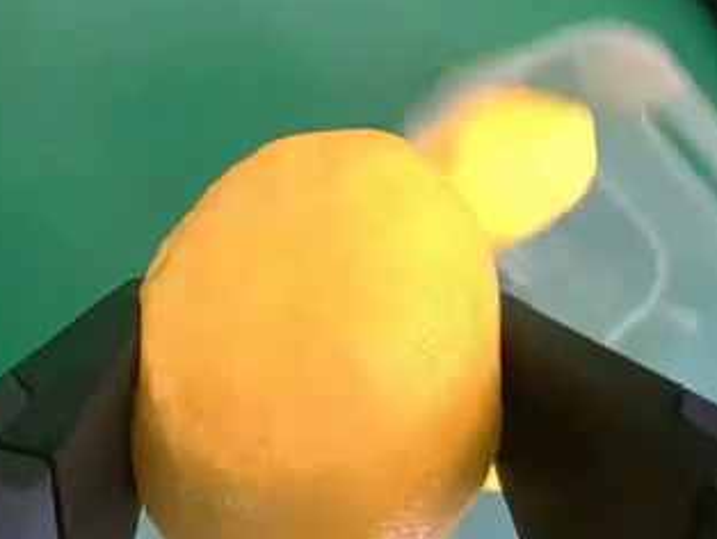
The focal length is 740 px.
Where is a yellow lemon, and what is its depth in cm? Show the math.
Position in the image: (316, 355)
Edges: (140, 363), (498, 363)
Size in pixels = 498 − 140 = 358 px
Physical size ≈ 4.1 cm
Distance = focal length × physical size / size in pixels = 740 × 4.1 / 358 = 8.5 cm
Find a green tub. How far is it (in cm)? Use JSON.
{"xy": [693, 263], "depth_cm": 27.8}
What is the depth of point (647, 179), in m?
0.272
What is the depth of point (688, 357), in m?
0.285
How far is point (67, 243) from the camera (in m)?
0.269
